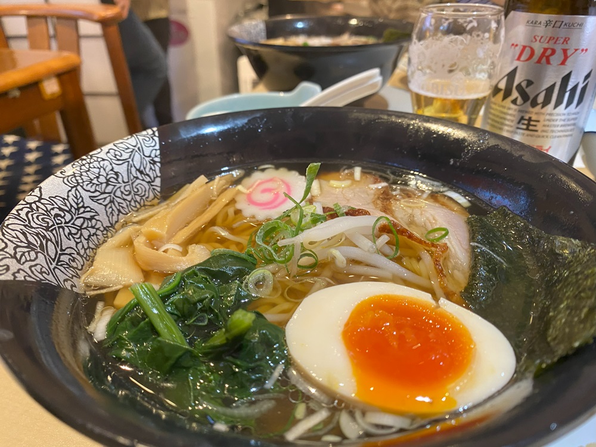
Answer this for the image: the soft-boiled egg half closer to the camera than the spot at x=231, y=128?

yes

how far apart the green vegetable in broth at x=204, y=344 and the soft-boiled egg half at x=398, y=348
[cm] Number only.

4.6

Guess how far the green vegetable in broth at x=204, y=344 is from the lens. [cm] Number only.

13.8

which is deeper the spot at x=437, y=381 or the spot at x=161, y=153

spot at x=161, y=153

